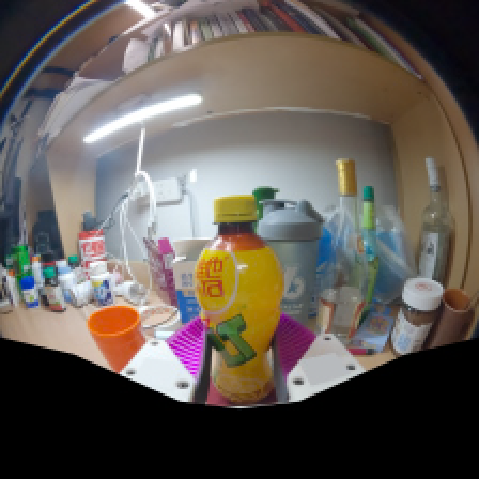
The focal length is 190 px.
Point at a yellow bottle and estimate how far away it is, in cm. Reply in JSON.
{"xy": [238, 279], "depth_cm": 8.8}
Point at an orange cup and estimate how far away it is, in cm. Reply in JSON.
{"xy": [129, 341], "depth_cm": 15.6}
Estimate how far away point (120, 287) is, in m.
0.393
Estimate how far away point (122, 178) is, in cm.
60.0
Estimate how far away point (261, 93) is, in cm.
28.8
